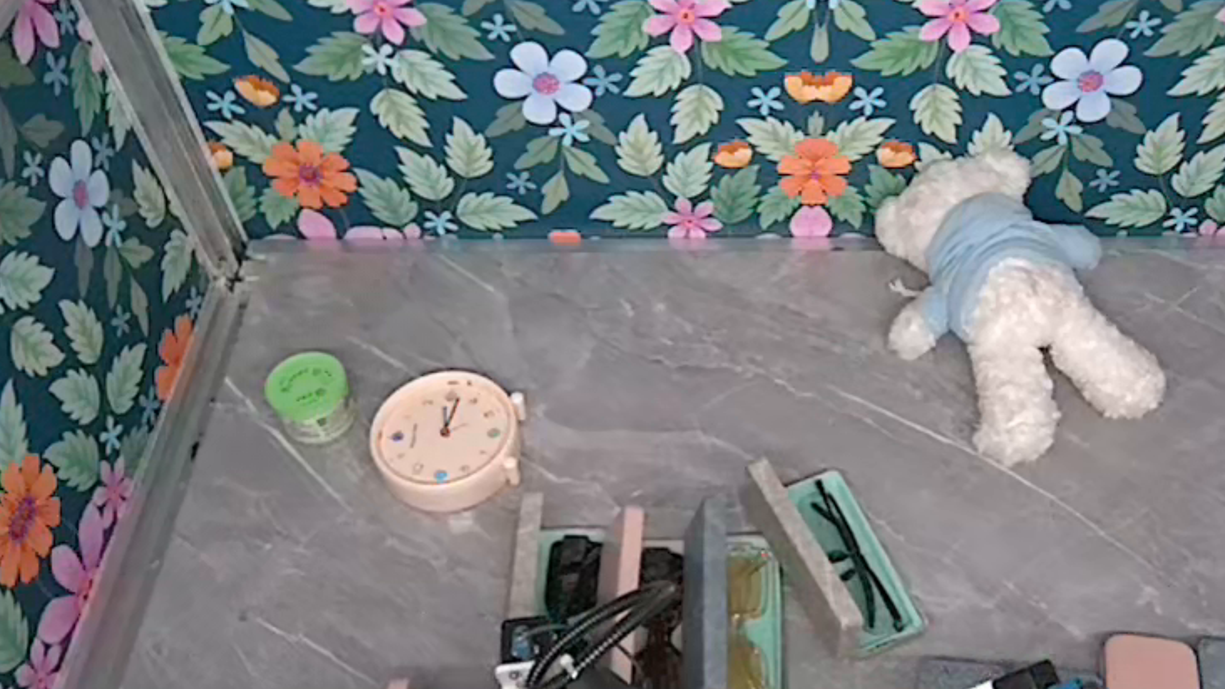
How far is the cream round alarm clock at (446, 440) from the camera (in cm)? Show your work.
Physical span ≈ 13.2 cm
Edges: (446, 367), (446, 512)
Span in the image = 512 - 367 = 145 px
Focal length ≈ 1230 px
Depth = focal length · physical span / span in the image = 1230 · 13.2 / 145 = 112.0 cm
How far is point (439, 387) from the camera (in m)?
1.078
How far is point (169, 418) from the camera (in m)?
1.157
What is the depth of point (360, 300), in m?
1.186
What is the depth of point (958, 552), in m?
1.010
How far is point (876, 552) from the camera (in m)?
0.991
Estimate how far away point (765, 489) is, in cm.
94.9
